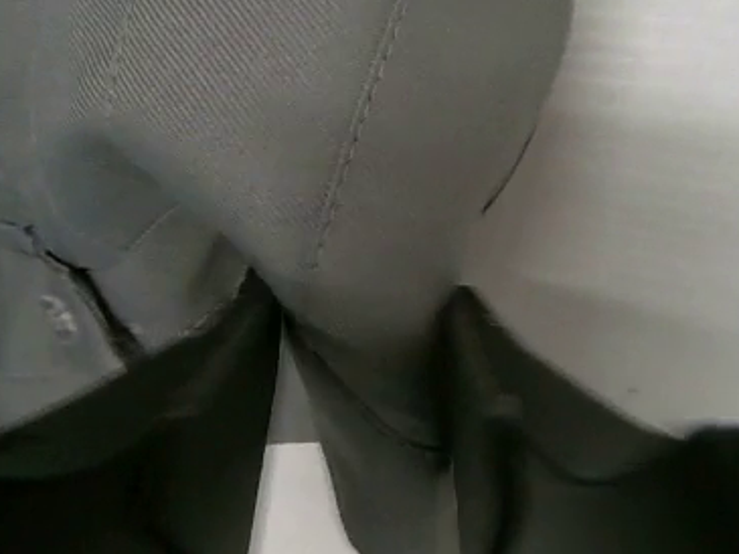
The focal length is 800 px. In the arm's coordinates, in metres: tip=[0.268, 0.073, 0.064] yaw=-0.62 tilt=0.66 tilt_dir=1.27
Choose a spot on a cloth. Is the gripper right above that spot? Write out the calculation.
Cloth: at (252, 25)
Spot straight below the gripper: (359, 306)
Error right in the picture: about -0.010 m
Error up in the picture: about 0.052 m
Picture right, in the arm's axes = (cos(yaw), sin(yaw)) = (cos(-0.62), sin(-0.62)) = (0.814, -0.581)
Picture up, in the arm's axes = (-sin(yaw), cos(yaw)) = (0.581, 0.814)
Move = error right * picture right + error up * picture up = -0.010 * (0.814, -0.581) + 0.052 * (0.581, 0.814) = (0.022, 0.048) m
Goal = tip + move = (0.268, 0.073) + (0.022, 0.048) = (0.290, 0.121) m
Distance to move = sqrt(0.022^2 + 0.048^2) = 0.053 m
Lined up (within 0.02 m)? 0.053 >= 0.02, so no
